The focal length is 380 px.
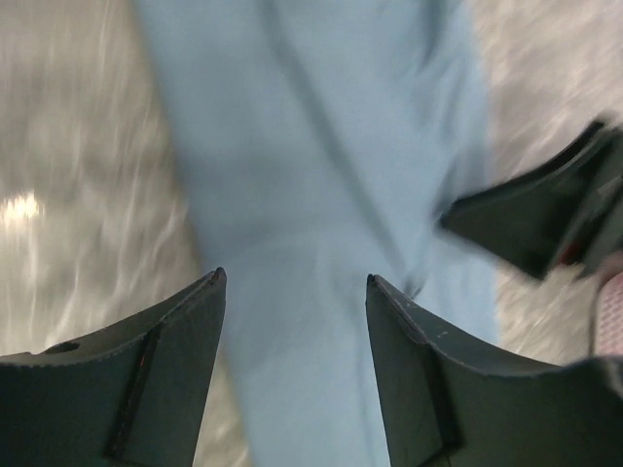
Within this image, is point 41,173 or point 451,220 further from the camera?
point 451,220

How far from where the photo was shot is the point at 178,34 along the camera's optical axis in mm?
213

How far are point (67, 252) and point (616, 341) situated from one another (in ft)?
1.943

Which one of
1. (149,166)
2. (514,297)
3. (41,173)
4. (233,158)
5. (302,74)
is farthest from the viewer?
(514,297)

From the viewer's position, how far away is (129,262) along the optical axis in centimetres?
20.9

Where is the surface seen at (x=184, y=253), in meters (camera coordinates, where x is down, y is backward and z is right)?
(0.010, -0.224, -0.074)

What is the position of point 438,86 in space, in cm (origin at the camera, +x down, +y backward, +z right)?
(-12.8, -32.2, 10.9)

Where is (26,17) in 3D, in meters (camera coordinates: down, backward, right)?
(-0.103, -0.178, -0.133)

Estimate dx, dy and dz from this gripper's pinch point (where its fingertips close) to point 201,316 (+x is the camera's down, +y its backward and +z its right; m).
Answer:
(0.008, 0.029, -0.028)

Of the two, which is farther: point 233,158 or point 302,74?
point 302,74

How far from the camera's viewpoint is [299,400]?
27.3cm

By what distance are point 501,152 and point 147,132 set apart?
0.326 m

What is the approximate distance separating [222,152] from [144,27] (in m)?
0.077

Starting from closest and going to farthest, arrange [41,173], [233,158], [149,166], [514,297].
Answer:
1. [41,173]
2. [149,166]
3. [233,158]
4. [514,297]

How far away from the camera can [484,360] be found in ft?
0.223

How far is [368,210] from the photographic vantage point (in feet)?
0.960

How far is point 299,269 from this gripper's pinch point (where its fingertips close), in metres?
0.116

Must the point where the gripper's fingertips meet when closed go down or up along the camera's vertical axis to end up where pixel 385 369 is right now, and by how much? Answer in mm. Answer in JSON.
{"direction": "down", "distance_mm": 22}

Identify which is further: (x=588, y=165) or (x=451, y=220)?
(x=451, y=220)

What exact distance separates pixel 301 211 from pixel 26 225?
0.154 metres

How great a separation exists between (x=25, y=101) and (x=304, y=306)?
7.71 inches

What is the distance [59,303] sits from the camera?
19.3cm

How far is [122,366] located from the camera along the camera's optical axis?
7.1 centimetres

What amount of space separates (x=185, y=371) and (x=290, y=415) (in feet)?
0.622

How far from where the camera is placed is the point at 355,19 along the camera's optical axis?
0.273 m

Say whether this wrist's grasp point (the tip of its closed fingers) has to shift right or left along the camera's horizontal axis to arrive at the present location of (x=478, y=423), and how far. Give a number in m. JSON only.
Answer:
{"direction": "right", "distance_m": 0.031}

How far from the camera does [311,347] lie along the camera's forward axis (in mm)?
275
